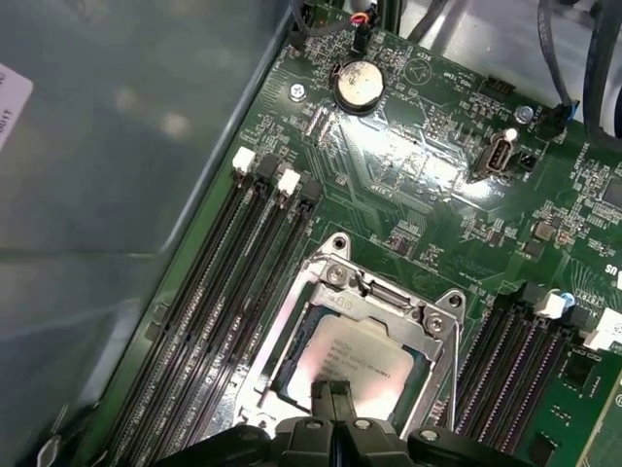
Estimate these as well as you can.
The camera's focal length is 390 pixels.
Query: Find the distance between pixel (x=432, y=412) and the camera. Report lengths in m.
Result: ~0.164m
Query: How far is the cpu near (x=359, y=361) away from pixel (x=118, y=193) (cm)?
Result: ~11.0cm
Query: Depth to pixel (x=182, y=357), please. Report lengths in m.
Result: ~0.167m
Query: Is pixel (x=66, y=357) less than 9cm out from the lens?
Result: no
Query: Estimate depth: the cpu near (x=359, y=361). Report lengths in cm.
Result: ~15.9cm
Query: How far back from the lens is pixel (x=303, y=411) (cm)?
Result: ~15.8cm
